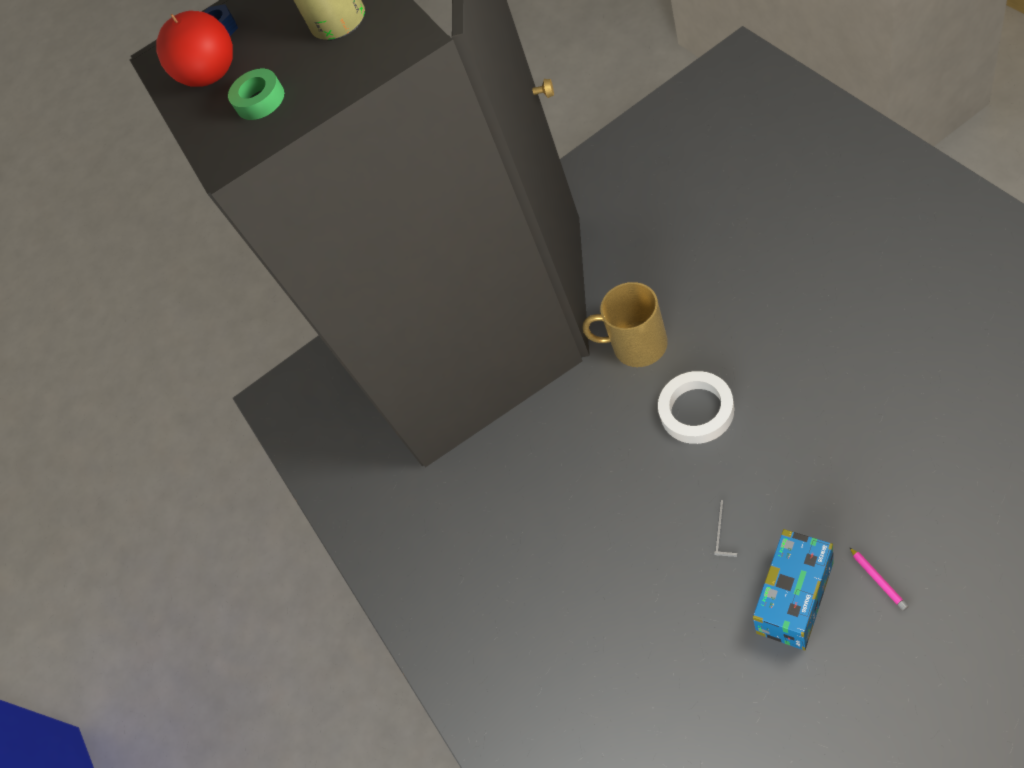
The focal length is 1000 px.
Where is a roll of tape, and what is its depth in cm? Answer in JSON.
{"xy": [701, 430], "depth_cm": 145.4}
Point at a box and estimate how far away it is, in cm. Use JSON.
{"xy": [793, 589], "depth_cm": 125.6}
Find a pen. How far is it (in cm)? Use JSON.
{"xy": [879, 580], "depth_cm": 129.4}
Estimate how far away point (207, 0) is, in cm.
380.1
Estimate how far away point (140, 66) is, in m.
1.192
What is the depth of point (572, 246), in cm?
160.7
